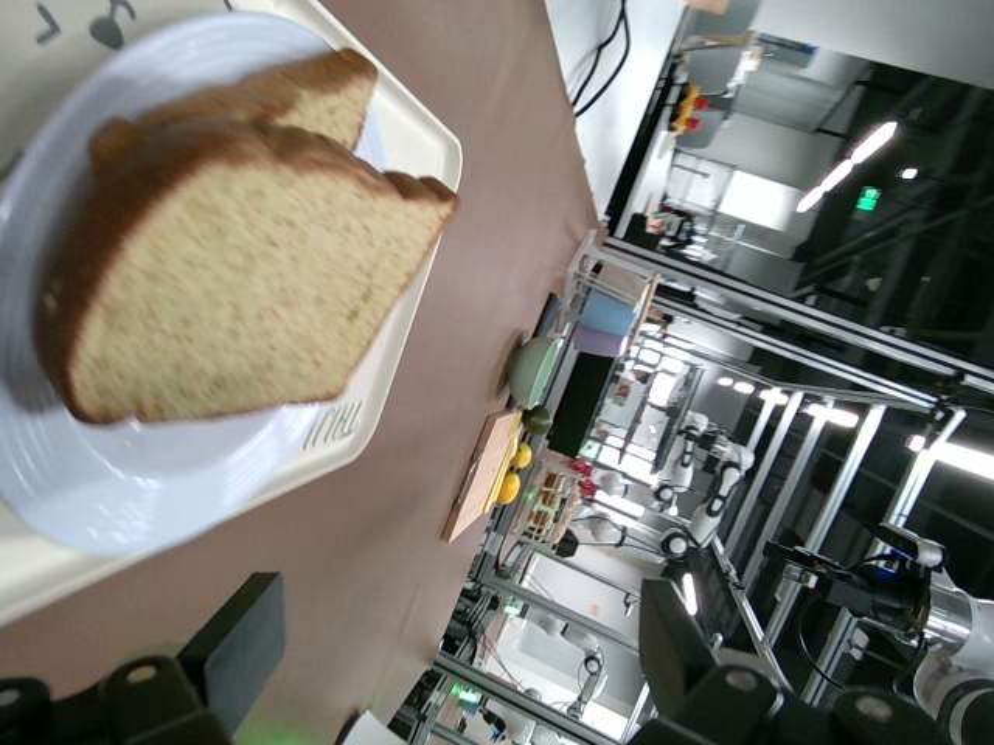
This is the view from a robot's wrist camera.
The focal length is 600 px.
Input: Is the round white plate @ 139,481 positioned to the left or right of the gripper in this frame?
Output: Left!
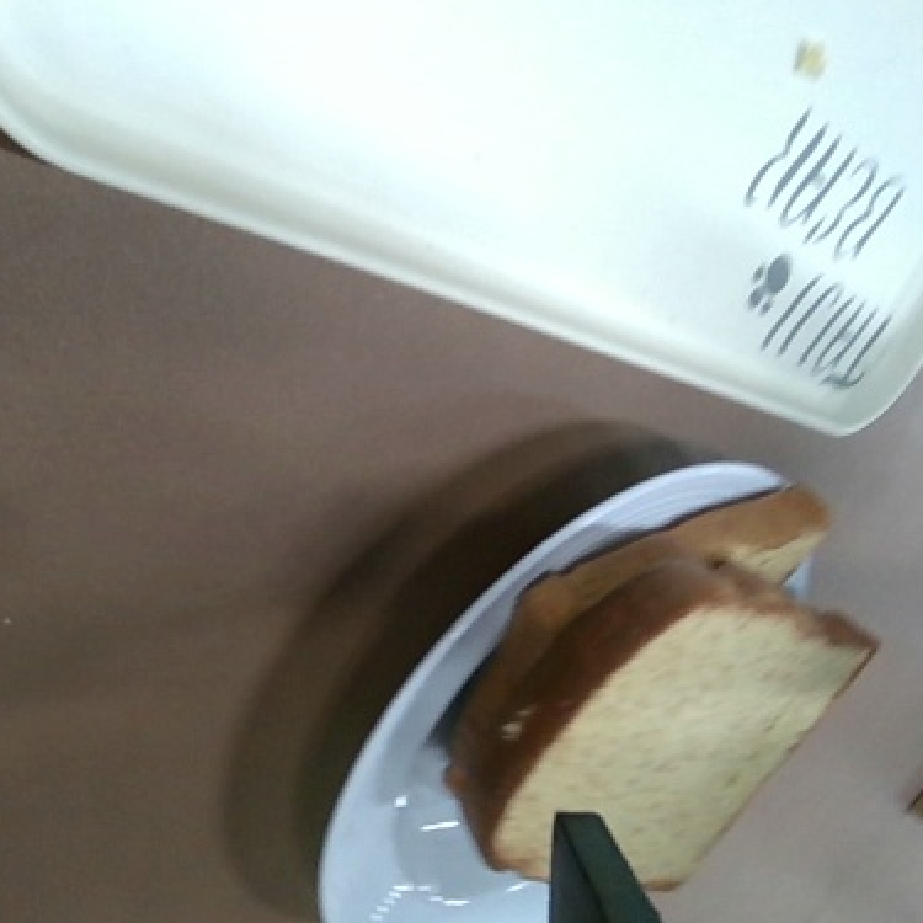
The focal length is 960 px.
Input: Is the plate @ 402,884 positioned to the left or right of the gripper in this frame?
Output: Right!
